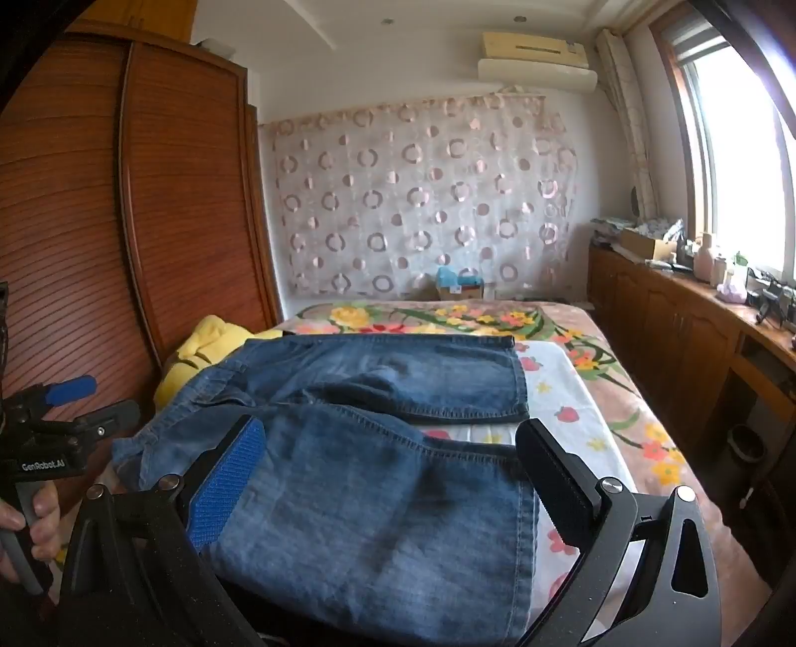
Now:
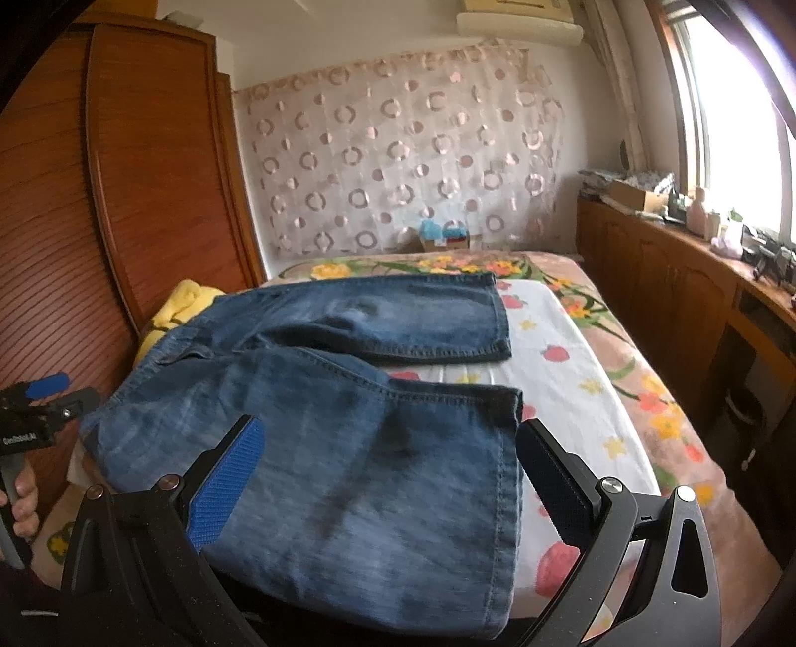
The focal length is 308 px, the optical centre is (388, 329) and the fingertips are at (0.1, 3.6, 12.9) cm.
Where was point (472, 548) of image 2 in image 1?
[497, 579]
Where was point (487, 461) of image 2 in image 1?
[509, 509]
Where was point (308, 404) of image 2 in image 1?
[352, 458]
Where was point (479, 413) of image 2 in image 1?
[503, 470]
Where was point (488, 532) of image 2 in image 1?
[510, 566]
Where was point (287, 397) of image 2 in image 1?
[333, 451]
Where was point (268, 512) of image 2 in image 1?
[320, 551]
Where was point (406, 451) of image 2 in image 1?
[442, 501]
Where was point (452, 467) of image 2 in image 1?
[481, 515]
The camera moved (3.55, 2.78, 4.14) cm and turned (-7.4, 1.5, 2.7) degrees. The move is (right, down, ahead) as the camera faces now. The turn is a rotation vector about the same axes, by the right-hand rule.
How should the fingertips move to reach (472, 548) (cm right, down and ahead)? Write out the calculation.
In image 1: (497, 579)
Lens distortion: too large to triangulate
Depth by eye ~ 15.4 cm
Right of the camera ~ 5.3 cm
Down from the camera ~ 14.0 cm
Offset = (right, down, depth) - fingertips = (5.3, 14.0, 15.4) - (0.1, 3.6, 12.9) = (5.2, 10.4, 2.5) cm
Between the fingers? no
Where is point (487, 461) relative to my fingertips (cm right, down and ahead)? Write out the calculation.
In image 1: (509, 509)
Lens distortion: too large to triangulate
Depth by eye ~ 20.5 cm
Right of the camera ~ 7.3 cm
Down from the camera ~ 9.8 cm
Offset = (right, down, depth) - fingertips = (7.3, 9.8, 20.5) - (0.1, 3.6, 12.9) = (7.2, 6.2, 7.6) cm
Between the fingers? no
